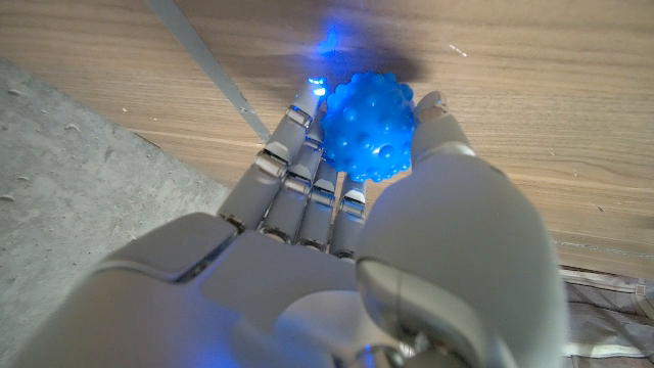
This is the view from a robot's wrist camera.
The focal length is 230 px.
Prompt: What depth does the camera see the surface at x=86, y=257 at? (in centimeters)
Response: 29.5

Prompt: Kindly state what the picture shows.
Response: The picture shows a grey robotic hand grasping a bumpy blue ball over a wood-grain surface.

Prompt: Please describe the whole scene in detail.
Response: A grey robotic hand with jointed fingers reaches over a wooden surface and holds a bumpy blue ball between its fingers and thumb. A bright blue light shines near one fingertip and casts a glow on the wood. A mottled grey surface is visible on the left, and some grey material appears at the lower right.

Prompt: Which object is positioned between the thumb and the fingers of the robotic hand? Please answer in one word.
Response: Ball

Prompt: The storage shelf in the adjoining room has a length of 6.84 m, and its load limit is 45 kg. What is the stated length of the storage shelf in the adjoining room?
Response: The stated length of the storage shelf is 6.84 m.

